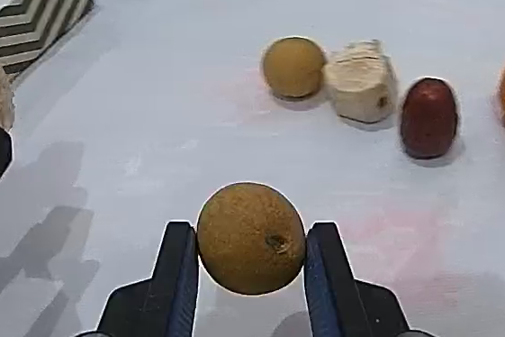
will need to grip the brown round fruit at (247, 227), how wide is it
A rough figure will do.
2 cm
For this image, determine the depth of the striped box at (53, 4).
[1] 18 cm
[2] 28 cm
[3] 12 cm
[2] 28 cm
